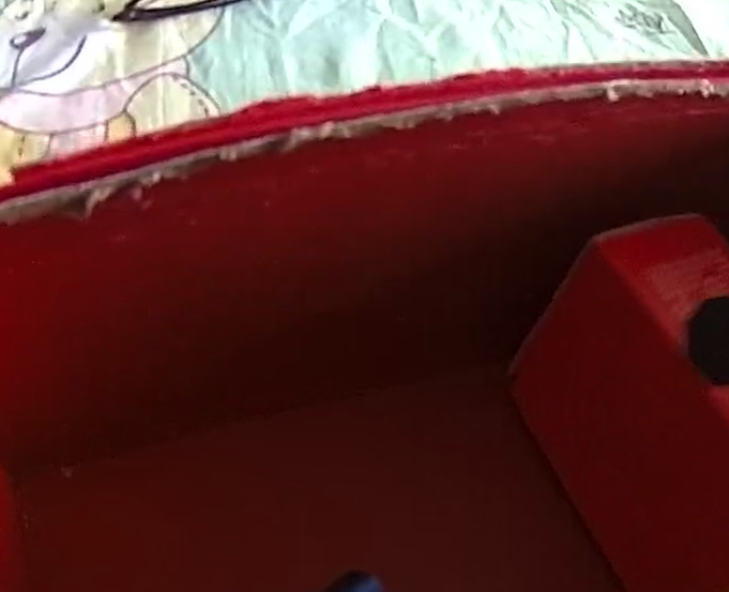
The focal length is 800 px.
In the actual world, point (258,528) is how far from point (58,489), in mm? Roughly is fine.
73 millimetres

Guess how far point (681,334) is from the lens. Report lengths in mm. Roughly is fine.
198 millimetres

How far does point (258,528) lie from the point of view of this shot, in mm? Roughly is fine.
248 millimetres

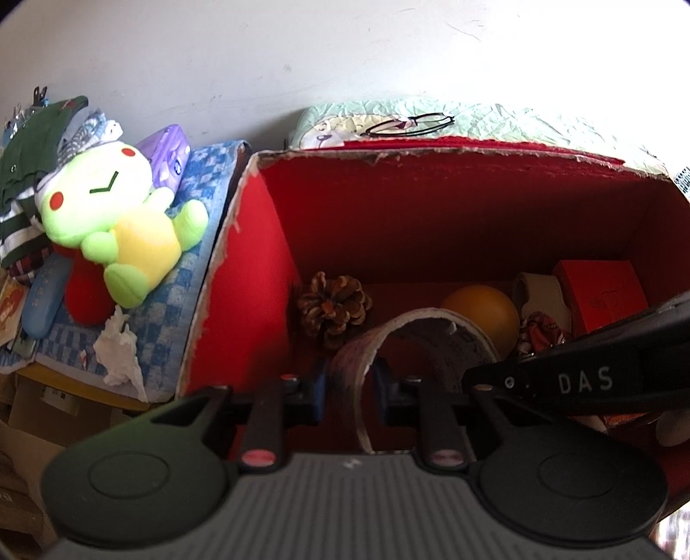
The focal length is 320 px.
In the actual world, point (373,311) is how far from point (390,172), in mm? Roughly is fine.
113 millimetres

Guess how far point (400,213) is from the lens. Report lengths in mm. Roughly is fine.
194 millimetres

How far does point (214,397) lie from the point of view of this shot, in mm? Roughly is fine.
84 millimetres

